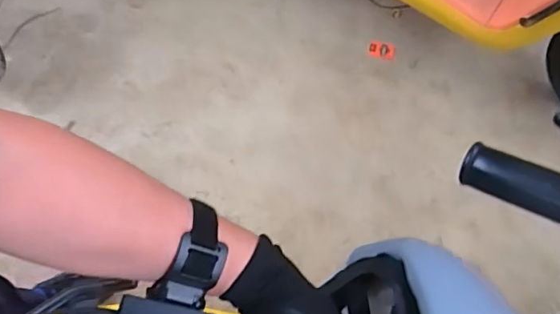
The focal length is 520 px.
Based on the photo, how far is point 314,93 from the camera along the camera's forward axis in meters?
1.489

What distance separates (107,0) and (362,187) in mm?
940

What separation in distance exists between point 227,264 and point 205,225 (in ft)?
0.109

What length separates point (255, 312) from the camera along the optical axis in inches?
15.61

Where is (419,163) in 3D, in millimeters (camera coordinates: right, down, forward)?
(363, 16, 1364)

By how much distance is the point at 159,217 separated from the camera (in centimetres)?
36.5

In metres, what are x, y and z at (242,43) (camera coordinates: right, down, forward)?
(-0.110, -0.335, 1.546)

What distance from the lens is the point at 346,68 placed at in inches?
60.06

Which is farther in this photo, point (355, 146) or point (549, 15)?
point (355, 146)

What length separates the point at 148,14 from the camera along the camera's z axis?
62.24 inches

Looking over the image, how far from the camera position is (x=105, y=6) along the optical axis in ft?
5.169

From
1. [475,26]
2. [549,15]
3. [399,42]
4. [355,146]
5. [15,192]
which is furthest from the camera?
[399,42]

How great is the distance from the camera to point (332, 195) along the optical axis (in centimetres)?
132.0

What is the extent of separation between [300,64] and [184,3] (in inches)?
16.41

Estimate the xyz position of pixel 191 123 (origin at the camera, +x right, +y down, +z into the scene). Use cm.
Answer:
(-24.1, -9.1, 142.5)

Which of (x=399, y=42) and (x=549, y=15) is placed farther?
(x=399, y=42)

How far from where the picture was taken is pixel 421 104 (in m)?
1.441

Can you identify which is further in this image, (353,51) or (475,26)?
(353,51)

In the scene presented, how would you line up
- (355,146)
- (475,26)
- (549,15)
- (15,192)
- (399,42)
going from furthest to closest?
1. (399,42)
2. (355,146)
3. (475,26)
4. (549,15)
5. (15,192)

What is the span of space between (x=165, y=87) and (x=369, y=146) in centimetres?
59.0

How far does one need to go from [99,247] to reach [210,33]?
1.279 m

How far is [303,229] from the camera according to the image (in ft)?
4.250

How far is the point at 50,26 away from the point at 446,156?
1179 mm
